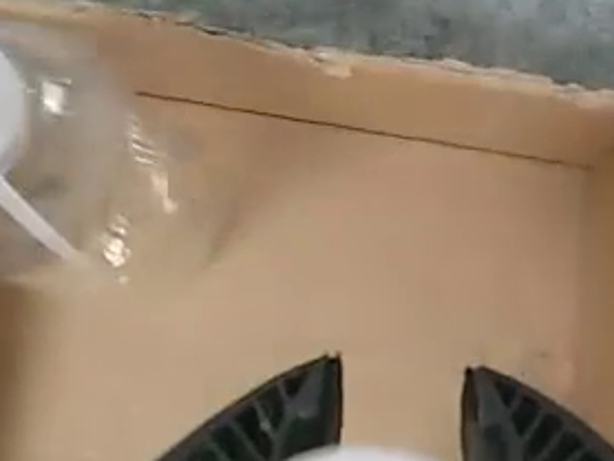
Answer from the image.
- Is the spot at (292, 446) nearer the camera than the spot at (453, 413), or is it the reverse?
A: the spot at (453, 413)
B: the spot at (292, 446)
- B
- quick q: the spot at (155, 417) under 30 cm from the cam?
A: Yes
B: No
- A
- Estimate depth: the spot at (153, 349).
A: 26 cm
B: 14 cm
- A
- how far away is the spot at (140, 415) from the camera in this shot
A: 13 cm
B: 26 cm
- B
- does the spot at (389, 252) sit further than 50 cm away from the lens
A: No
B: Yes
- A
